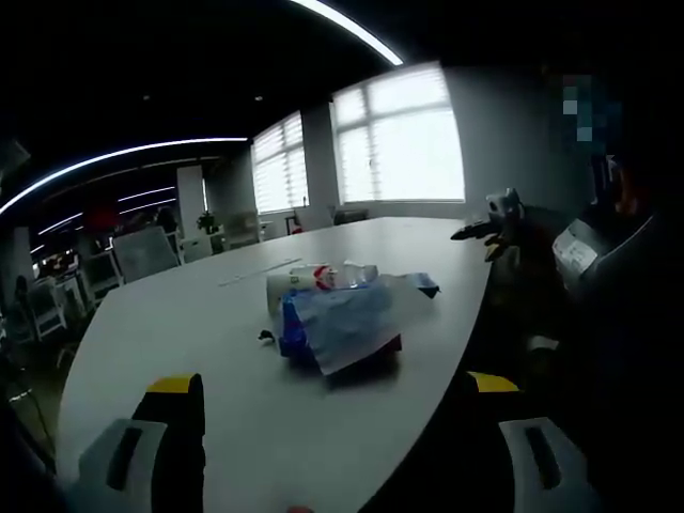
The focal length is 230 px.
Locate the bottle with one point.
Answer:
(321, 277)

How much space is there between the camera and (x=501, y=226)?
0.433 metres

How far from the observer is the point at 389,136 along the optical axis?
8.084 ft

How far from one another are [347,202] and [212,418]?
3.277 metres

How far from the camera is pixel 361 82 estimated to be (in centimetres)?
238.5

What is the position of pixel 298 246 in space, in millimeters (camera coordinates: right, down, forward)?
(-182, -103, 1004)

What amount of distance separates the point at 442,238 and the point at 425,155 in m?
1.901

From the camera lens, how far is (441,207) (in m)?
2.270

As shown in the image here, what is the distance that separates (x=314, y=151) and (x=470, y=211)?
251.8cm

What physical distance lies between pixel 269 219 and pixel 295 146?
1.547 m

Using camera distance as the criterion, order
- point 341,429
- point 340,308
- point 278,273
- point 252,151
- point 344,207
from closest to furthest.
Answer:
point 341,429, point 340,308, point 278,273, point 344,207, point 252,151

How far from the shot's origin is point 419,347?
0.254m

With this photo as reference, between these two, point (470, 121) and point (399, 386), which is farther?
point (470, 121)

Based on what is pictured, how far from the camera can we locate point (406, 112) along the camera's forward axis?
7.174 ft

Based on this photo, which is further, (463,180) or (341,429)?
(463,180)

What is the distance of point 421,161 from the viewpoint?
2304 mm

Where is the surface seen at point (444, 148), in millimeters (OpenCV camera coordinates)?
(1164, -1347, 2055)

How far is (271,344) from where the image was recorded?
295 millimetres
